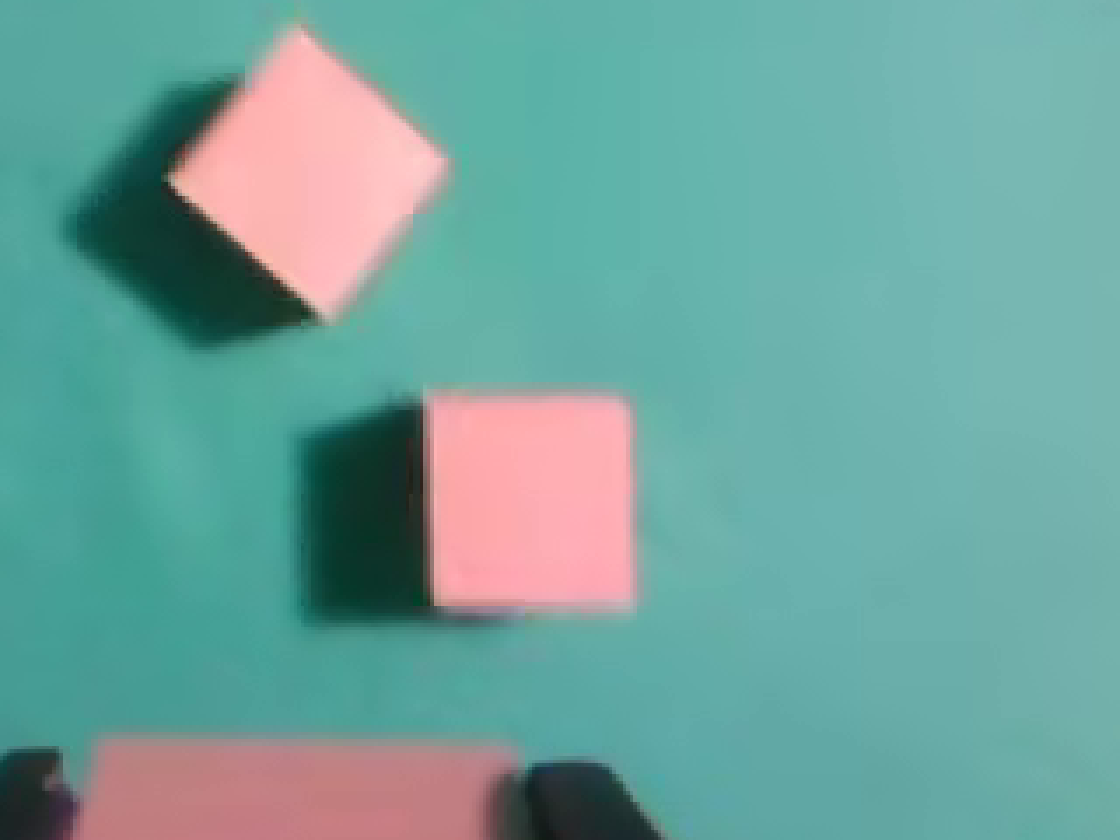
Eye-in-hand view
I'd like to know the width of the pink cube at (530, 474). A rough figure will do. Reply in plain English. The physical width of the pink cube at (530, 474) comes out to 3 cm.
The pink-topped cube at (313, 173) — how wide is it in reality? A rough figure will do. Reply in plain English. Side to side, the width of the pink-topped cube at (313, 173) is about 3 cm.
